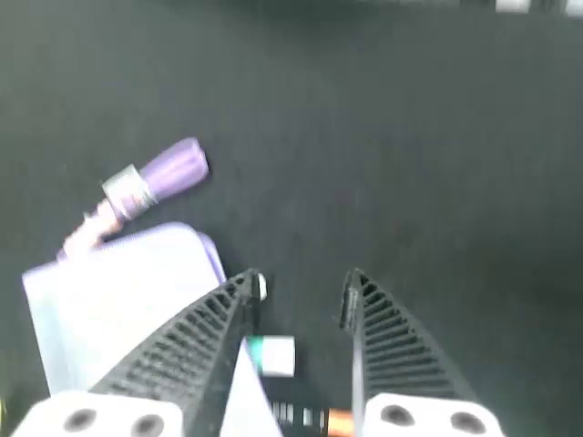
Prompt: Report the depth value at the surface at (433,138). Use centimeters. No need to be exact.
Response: About 32 centimeters from the camera.

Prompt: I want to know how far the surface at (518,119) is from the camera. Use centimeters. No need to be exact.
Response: That's 32 centimeters.

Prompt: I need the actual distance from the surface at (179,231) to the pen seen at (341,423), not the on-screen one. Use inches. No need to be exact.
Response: That's roughly 7 inches.

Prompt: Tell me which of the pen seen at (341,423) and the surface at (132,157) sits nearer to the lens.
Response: The pen seen at (341,423), by the look of it.

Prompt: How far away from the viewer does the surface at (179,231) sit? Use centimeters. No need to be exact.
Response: About 32 centimeters.

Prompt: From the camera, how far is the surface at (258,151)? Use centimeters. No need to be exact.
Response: Around 33 centimeters.

